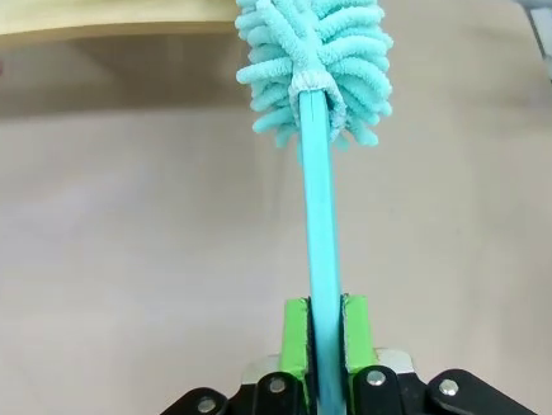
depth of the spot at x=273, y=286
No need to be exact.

about 0.42m

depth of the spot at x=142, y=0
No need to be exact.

about 0.29m

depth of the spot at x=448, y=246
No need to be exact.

about 0.47m

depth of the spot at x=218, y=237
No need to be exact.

about 0.42m

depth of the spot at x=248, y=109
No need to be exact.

about 0.46m

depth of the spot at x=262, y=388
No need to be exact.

about 0.10m

